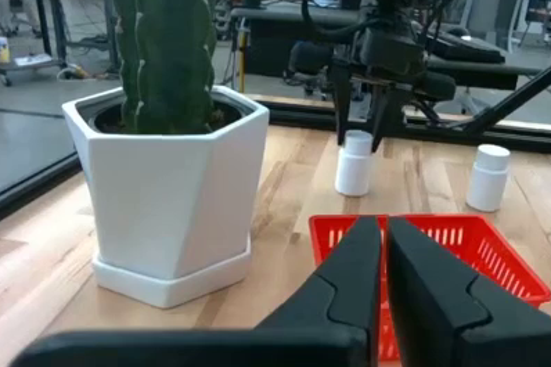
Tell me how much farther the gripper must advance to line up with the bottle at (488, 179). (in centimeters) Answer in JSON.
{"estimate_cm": 39.1}
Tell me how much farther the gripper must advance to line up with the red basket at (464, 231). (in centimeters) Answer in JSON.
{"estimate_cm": 26.0}
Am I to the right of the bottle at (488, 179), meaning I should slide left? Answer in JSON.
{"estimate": false}
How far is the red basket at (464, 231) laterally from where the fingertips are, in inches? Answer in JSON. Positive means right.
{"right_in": 3.9}
